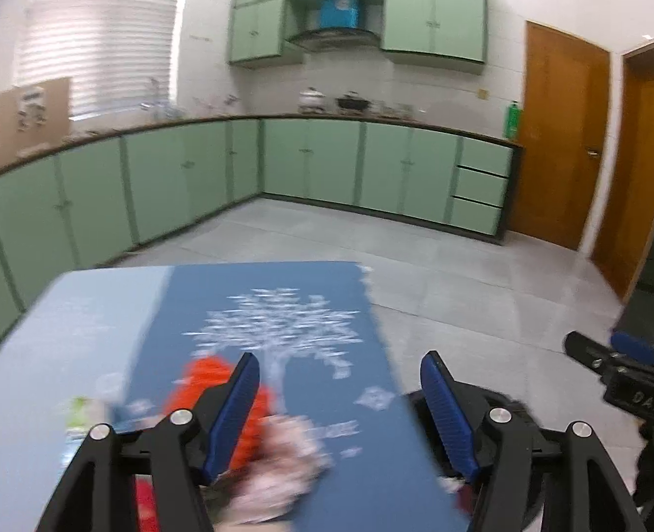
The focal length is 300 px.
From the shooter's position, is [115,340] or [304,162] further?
[304,162]

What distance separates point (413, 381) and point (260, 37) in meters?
2.88

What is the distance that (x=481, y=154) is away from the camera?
1.77m

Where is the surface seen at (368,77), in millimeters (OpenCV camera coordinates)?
(354, -1707, 2320)

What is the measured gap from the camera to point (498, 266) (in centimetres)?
166.8

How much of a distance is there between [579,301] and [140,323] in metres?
2.04

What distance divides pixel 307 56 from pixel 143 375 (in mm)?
3074

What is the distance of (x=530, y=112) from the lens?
185.6 cm

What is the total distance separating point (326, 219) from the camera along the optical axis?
221.3 centimetres

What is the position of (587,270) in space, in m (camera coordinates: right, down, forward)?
(2.075, 0.008, 1.730)

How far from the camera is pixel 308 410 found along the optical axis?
10.20 inches

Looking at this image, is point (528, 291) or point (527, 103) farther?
point (527, 103)

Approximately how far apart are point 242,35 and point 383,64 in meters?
1.36

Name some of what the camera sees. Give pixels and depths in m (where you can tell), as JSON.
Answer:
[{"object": "pale wad", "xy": [281, 464], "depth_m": 0.182}, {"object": "red scrap", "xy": [148, 523]}, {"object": "table", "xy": [69, 316]}]

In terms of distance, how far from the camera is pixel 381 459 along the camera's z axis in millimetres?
213

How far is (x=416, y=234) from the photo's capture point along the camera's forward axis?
203.8 centimetres

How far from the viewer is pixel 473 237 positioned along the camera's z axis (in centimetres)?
204.1

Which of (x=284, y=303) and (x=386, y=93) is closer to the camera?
(x=284, y=303)
